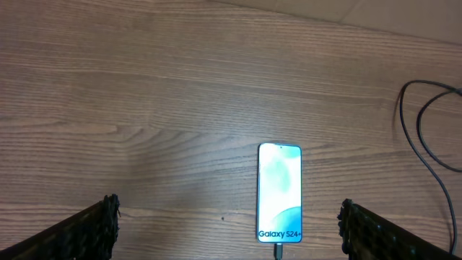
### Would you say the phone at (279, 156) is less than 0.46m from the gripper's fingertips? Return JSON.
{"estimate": true}

